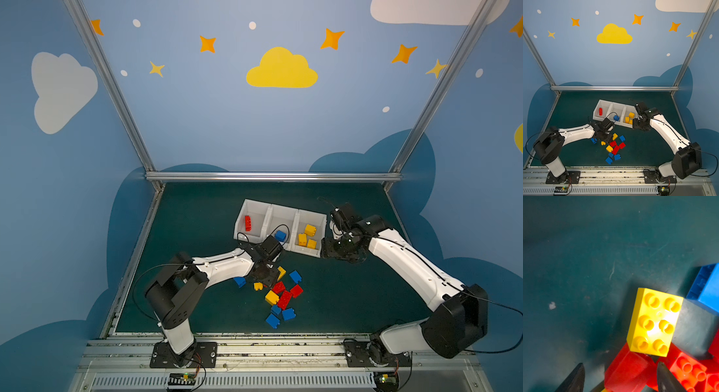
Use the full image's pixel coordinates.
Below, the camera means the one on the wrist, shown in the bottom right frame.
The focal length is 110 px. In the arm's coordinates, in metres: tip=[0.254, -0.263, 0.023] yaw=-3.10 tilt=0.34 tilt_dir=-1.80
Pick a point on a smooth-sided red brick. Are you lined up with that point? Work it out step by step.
Smooth-sided red brick: pixel (626, 370)
Going straight down, the gripper lands at: (620, 359)
Gap right in the picture ≈ 0.005 m
Gap up in the picture ≈ -0.006 m
Picture right, in the arm's axes = (cos(yaw), sin(yaw)) = (cos(-3.10), sin(-3.10)) = (-0.999, -0.042)
Picture up, in the arm's axes = (-sin(yaw), cos(yaw)) = (0.042, -0.999)
Move = gap right × picture right + gap up × picture up = 0.005 × (-0.999, -0.042) + (-0.006) × (0.042, -0.999) = (-0.005, 0.006) m
Target = tip + move = (0.254, -0.263) + (-0.005, 0.006) = (0.249, -0.257) m
Distance to move = √((-0.005)² + 0.006²) = 0.008 m
Lined up (within 0.02 m)? 0.008 < 0.02, so yes
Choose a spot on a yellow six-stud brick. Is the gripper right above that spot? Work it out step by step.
Yellow six-stud brick: pixel (654, 322)
Going straight down, the gripper lands at: (620, 359)
Gap right in the picture ≈ 0.025 m
Gap up in the picture ≈ 0.034 m
Picture right, in the arm's axes = (cos(yaw), sin(yaw)) = (cos(-3.10), sin(-3.10)) = (-0.999, -0.042)
Picture up, in the arm's axes = (-sin(yaw), cos(yaw)) = (0.042, -0.999)
Move = gap right × picture right + gap up × picture up = 0.025 × (-0.999, -0.042) + 0.034 × (0.042, -0.999) = (-0.024, -0.035) m
Target = tip + move = (0.254, -0.263) + (-0.024, -0.035) = (0.230, -0.298) m
Distance to move = √((-0.024)² + (-0.035)²) = 0.042 m
Lined up (within 0.02 m)? 0.042 ≥ 0.02, so no
